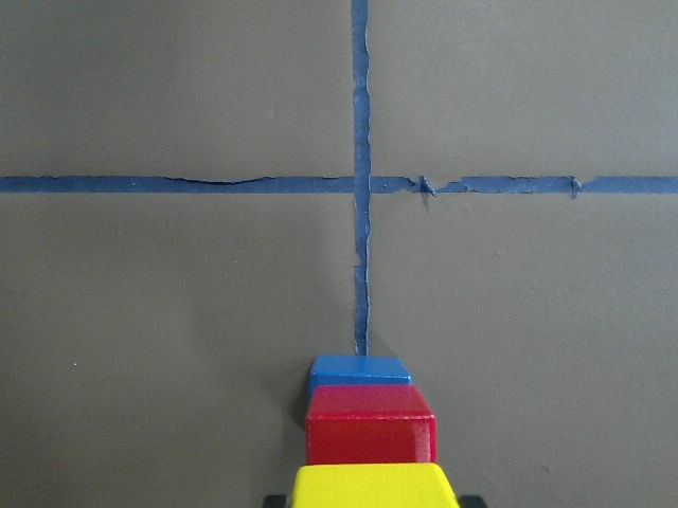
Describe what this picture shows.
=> Blue, red and yellow blocks are lined up at the bottom of the view, over a grey-brown surface marked with a cross of blue tape.
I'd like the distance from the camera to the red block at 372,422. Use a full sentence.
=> The scene depth at the red block at 372,422 is 19.5 cm.
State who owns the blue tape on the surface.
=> Can't tell from the photo
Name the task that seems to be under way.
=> Stacking coloured blocks
